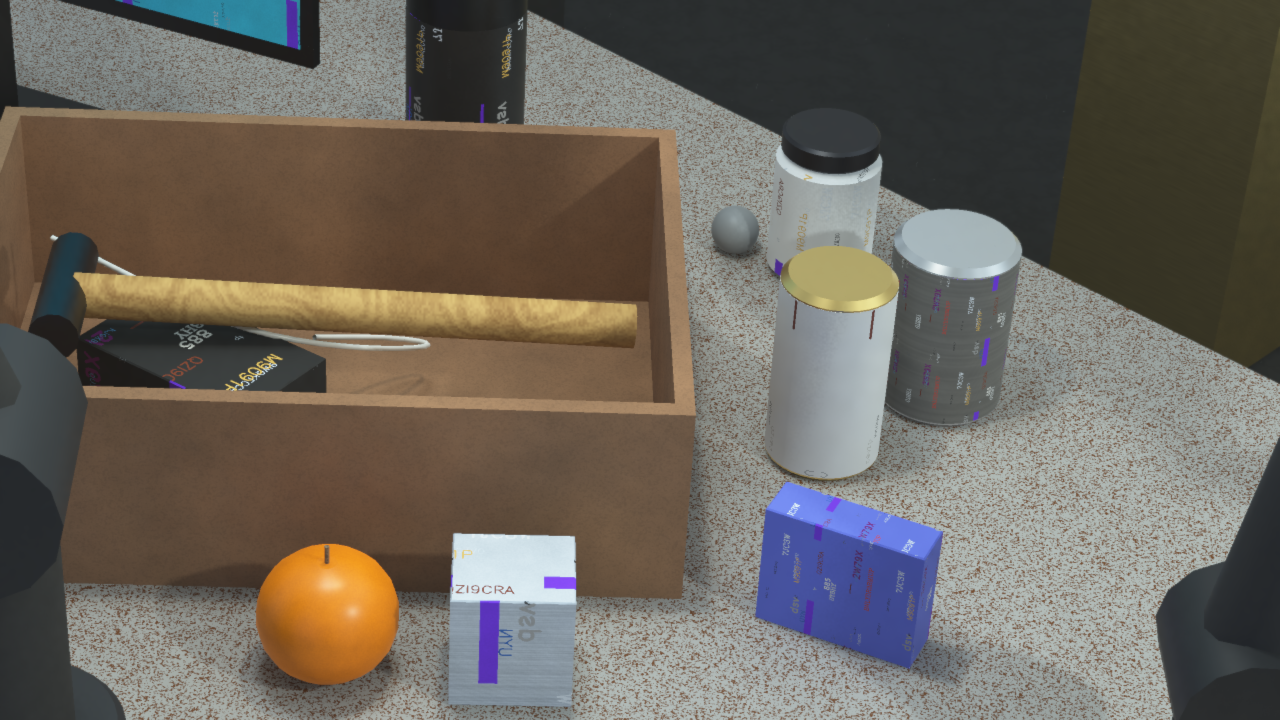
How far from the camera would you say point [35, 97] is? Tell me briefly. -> Seen from the camera, point [35, 97] lies at a depth of 1.8 meters.
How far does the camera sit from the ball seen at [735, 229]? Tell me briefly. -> From where the picture was taken, the ball seen at [735, 229] is about 1.7 meters away.
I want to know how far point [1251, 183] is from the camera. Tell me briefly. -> The camera is separated from point [1251, 183] by 2.7 meters.
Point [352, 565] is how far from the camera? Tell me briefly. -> Point [352, 565] sits 1.3 meters from the camera.
